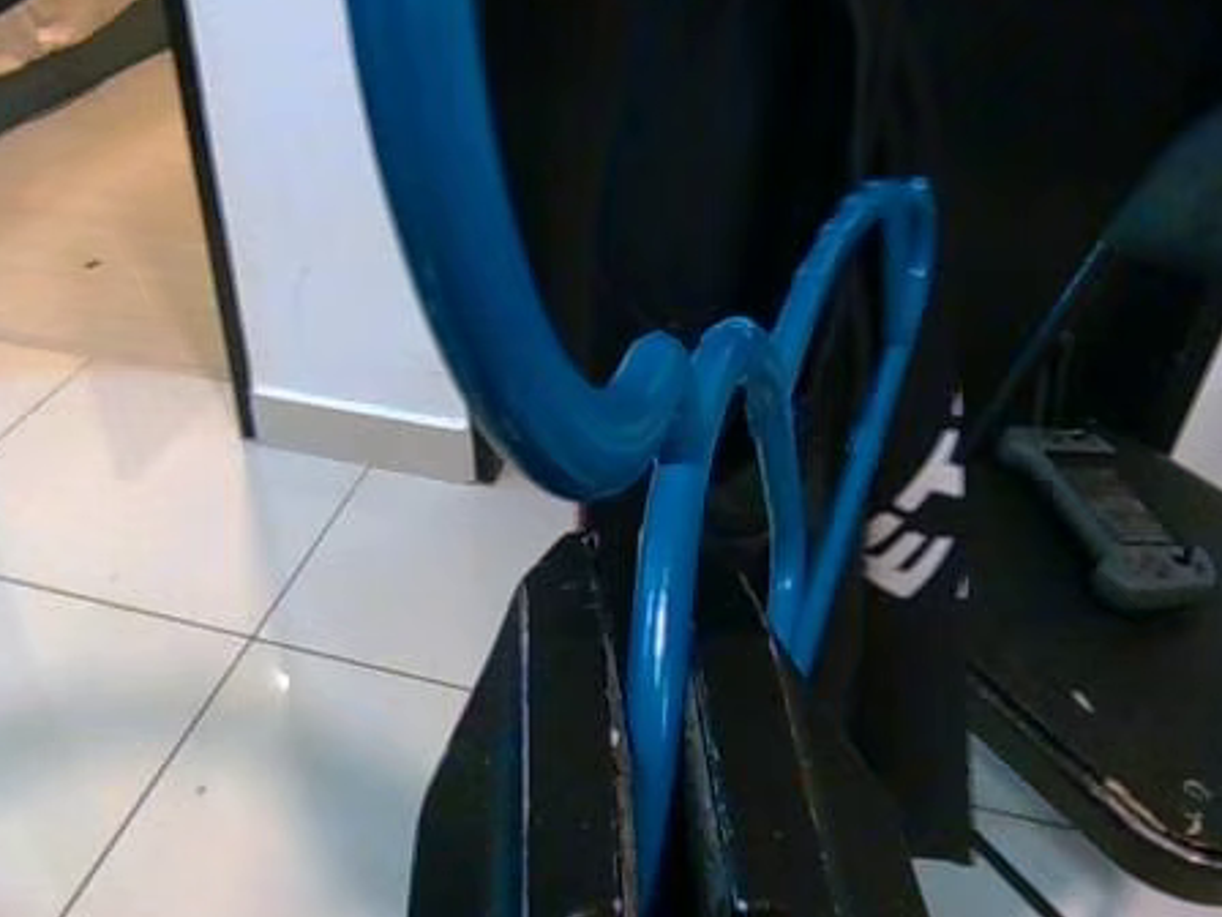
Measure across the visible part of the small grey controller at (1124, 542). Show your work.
Physical size ~ 18.3 cm
Opposite edges: (1025, 428), (1181, 607)
Size in the image = sqrt((1181 - 1025)**2 + (607 - 428)**2) = 237 px
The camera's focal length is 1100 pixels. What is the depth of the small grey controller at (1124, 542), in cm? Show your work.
Depth = focal length * physical size / size in the image = 1100 * 18.3 / 237 = 84.9 cm
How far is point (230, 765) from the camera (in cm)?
102.5
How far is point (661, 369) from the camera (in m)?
0.09
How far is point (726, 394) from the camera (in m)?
0.10
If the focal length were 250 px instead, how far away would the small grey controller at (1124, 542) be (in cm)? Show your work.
Depth = focal length * physical size / size in the image = 250 * 18.3 / 237 = 19.3 cm
